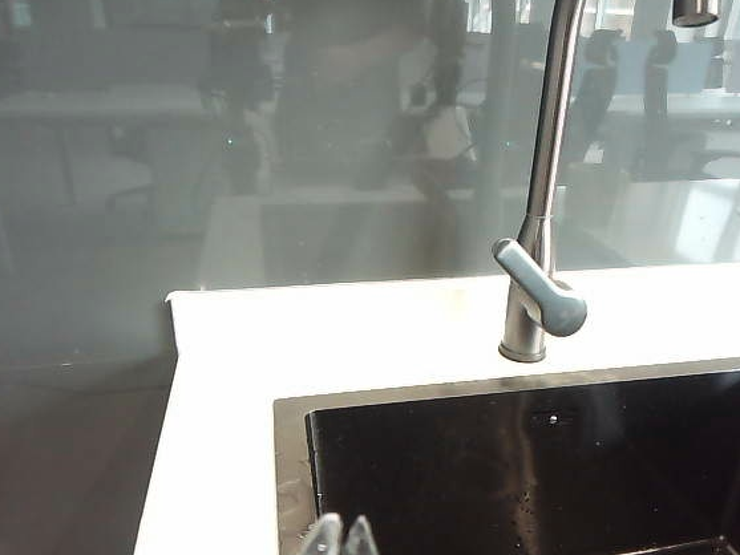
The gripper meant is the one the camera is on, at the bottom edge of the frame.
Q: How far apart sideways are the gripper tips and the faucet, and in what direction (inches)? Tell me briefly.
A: 5.0 inches right, approximately.
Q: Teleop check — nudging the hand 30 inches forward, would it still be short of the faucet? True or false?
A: false
